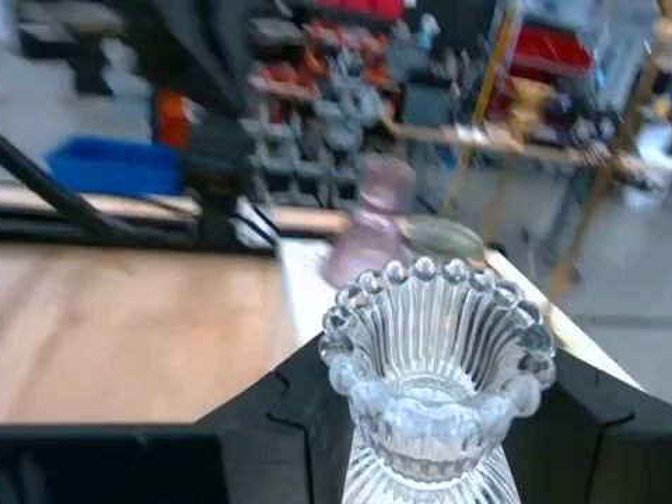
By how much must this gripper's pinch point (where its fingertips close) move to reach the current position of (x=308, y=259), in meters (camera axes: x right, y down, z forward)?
(-0.041, -0.013, 0.258)

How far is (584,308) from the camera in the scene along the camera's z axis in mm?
2411

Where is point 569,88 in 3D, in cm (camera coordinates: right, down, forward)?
(249.0, -174.4, 462.9)

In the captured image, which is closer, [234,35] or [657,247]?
[234,35]

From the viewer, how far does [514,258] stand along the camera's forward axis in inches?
115.26

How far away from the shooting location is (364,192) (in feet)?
1.072

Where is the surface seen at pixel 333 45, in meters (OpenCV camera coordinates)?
(-0.006, -0.927, 2.039)

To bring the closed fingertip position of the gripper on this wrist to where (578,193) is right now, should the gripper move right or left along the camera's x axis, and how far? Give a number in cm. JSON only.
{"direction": "right", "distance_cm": 155.6}

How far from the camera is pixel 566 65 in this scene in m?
4.564

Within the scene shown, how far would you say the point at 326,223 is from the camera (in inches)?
29.78

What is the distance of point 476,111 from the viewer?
8.481ft

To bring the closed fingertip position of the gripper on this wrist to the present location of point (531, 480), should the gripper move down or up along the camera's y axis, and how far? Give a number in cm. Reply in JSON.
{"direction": "down", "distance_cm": 2.1}

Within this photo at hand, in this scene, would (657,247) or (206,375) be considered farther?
(657,247)

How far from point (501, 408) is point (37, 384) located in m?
0.424

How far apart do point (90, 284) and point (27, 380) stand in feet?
0.494

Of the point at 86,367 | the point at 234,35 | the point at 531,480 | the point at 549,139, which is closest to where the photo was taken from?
the point at 531,480

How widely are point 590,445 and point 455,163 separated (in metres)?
3.983

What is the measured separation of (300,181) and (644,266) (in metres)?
2.606

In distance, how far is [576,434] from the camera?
2.40 inches

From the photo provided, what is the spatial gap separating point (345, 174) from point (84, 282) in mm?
1829

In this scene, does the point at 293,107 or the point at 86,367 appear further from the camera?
the point at 293,107

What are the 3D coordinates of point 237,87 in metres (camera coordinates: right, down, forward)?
(-0.057, -0.096, 0.269)

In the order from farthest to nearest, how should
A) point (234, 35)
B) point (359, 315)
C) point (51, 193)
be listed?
point (51, 193) > point (234, 35) > point (359, 315)

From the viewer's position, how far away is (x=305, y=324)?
0.947 feet

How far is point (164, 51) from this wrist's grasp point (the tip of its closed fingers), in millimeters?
249

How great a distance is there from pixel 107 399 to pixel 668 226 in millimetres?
5141

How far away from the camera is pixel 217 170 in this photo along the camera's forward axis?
0.573 m
